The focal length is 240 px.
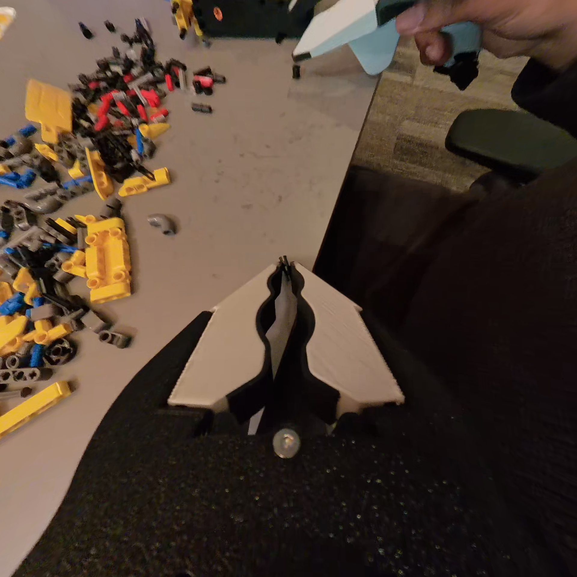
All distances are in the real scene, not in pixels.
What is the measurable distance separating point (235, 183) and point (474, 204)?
28.4 centimetres

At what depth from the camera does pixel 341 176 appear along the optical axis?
184mm

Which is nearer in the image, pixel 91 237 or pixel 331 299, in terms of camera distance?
pixel 331 299

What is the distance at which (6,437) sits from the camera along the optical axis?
5.35 inches

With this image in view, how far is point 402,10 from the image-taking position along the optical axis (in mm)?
158

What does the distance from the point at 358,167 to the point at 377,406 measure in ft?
1.24

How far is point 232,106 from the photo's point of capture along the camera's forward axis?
20.7 cm

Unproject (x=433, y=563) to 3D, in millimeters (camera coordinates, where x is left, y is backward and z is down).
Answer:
(-22, -38, 43)

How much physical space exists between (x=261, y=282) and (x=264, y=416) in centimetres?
8.2

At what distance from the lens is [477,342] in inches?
5.73

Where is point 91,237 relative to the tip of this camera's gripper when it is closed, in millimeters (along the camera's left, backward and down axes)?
(133, -11, -20)

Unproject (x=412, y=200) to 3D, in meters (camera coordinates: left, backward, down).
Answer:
(-0.164, -0.321, -0.117)

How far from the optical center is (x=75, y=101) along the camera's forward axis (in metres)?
0.20

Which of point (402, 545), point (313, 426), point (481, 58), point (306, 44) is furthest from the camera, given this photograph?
point (481, 58)

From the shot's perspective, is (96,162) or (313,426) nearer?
(313,426)

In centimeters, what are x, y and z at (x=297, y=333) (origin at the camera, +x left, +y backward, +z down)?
(-0.5, -15.5, 2.9)

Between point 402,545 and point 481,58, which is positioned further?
point 481,58

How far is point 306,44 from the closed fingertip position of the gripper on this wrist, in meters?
0.17

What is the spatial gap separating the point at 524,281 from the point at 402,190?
9.20 inches

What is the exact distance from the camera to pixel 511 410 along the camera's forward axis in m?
0.12

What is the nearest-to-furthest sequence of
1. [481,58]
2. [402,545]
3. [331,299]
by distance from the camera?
[402,545] → [331,299] → [481,58]

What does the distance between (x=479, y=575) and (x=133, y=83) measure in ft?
1.07

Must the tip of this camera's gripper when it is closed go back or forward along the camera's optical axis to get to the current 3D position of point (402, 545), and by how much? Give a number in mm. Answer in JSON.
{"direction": "back", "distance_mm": 113}

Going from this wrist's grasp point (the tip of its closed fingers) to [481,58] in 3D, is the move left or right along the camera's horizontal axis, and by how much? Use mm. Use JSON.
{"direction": "right", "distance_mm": 1019}

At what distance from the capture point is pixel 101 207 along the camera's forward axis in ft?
0.59

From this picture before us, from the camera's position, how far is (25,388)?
0.14 meters

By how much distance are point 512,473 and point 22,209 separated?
32.4 centimetres
